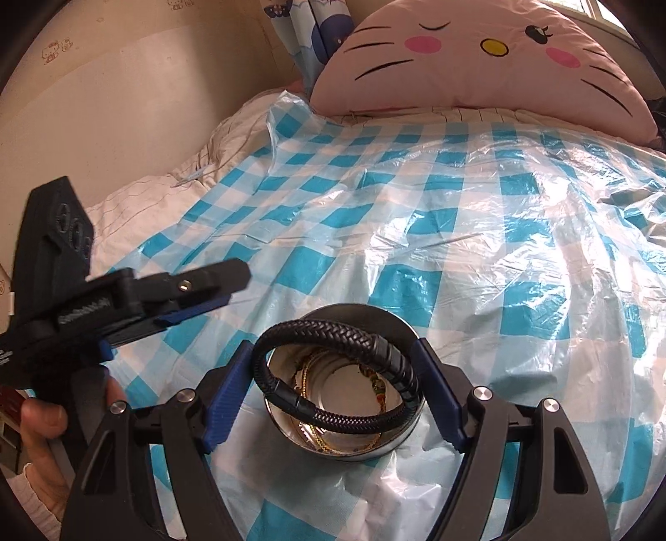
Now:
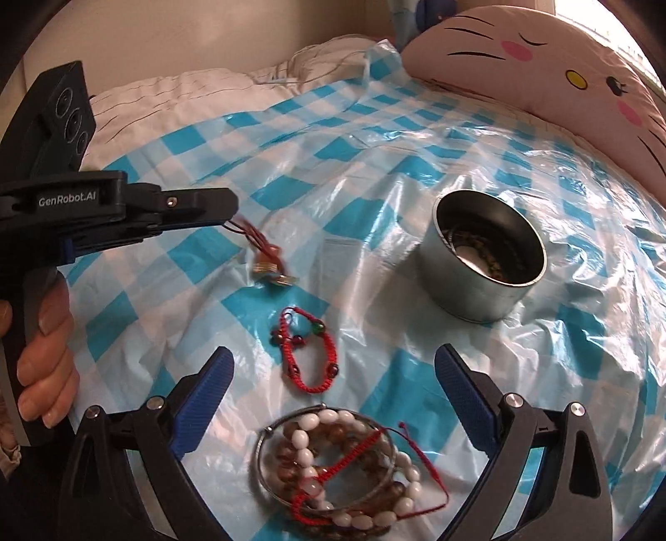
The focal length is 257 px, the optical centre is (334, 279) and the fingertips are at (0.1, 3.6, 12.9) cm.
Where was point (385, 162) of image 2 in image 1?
[270, 268]
